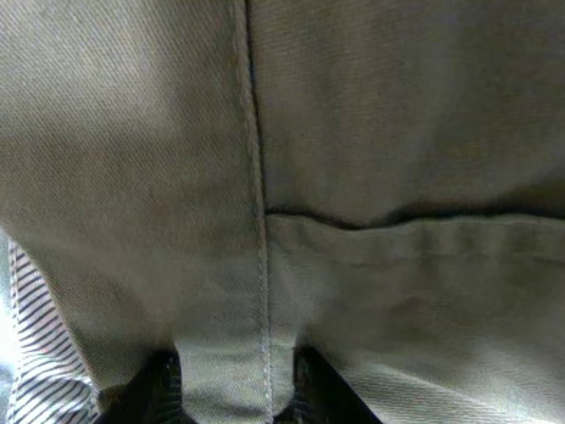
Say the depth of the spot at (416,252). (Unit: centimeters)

~9.8 centimeters

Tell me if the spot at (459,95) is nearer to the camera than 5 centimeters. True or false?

False

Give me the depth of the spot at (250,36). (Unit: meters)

~0.080 meters

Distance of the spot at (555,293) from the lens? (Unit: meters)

~0.105 meters

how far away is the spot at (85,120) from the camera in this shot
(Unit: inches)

~3.2 inches

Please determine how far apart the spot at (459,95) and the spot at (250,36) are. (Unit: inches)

~1.5 inches

